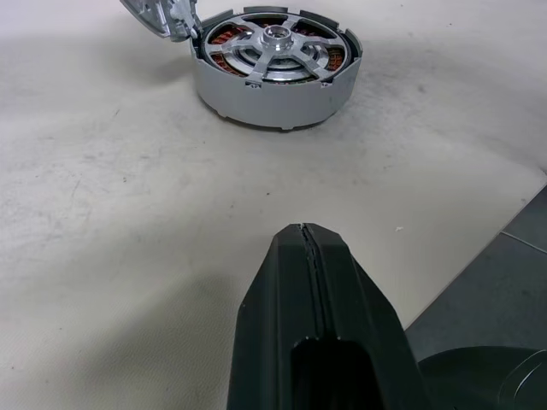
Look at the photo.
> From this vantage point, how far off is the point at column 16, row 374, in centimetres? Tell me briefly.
The z-distance from the camera to the point at column 16, row 374 is 9.8 cm.
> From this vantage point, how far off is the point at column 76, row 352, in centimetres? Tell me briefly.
The z-distance from the camera to the point at column 76, row 352 is 10.2 cm.
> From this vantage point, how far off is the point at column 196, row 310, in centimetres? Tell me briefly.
The z-distance from the camera to the point at column 196, row 310 is 11.2 cm.
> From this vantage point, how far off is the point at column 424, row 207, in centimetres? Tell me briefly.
The z-distance from the camera to the point at column 424, row 207 is 14.8 cm.
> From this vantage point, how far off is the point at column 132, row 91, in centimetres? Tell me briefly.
The z-distance from the camera to the point at column 132, row 91 is 19.1 cm.
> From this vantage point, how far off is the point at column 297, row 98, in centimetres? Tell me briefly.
The z-distance from the camera to the point at column 297, row 98 is 16.0 cm.
